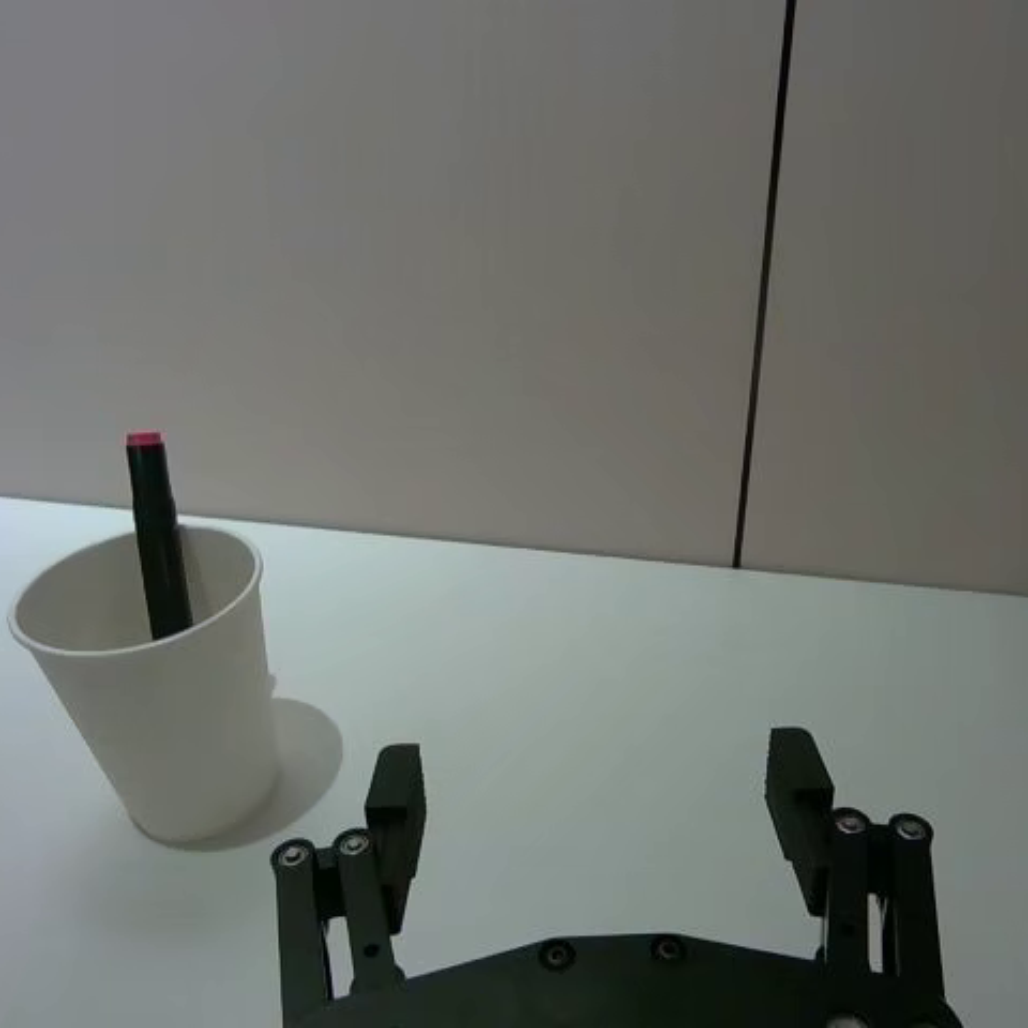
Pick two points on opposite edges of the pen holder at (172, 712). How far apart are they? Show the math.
Real size ≈ 12.7 cm
Opposite edges: (102, 543), (265, 795)
Size in pixels = √((265 - 102)² + (795 - 543)²) = 300 px
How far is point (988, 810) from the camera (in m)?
0.369
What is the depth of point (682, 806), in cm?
37.5
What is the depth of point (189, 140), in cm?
46.5
